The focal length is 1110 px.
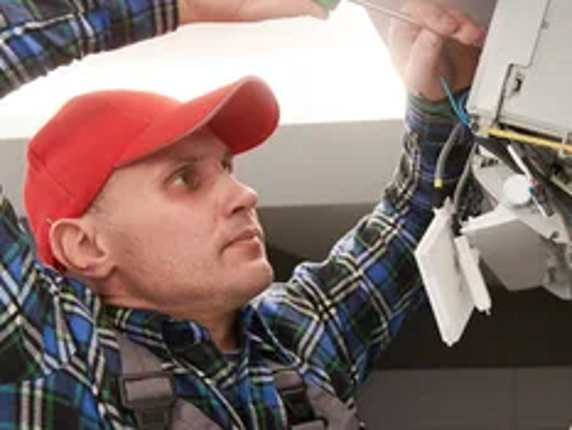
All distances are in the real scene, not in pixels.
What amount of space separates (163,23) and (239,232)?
32cm

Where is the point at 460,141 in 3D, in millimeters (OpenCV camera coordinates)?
(235, -99, 1478)

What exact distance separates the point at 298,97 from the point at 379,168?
0.85ft

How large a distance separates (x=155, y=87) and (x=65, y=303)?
1312 mm

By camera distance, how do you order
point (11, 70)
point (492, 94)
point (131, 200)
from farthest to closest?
point (131, 200)
point (11, 70)
point (492, 94)

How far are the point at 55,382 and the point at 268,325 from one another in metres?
0.39

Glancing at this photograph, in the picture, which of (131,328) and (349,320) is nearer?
(131,328)

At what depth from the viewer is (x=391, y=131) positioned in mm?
2340

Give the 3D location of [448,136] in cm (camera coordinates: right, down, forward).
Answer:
(22, -11, 151)

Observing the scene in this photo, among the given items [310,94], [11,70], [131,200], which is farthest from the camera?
[310,94]

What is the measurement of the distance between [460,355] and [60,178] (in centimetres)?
268

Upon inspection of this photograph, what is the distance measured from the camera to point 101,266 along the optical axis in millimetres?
1397

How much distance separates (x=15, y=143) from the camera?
2503 millimetres

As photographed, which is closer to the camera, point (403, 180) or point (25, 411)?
point (25, 411)

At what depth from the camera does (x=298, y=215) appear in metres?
2.91

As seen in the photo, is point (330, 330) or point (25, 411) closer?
point (25, 411)

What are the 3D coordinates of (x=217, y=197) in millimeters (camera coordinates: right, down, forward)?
(-84, -22, 1408)

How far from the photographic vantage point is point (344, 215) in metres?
2.88

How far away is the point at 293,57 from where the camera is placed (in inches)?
94.0

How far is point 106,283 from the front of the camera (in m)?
1.42

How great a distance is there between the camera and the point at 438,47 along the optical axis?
130 cm

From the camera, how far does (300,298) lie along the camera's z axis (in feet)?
5.20

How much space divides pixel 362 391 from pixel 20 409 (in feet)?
9.40
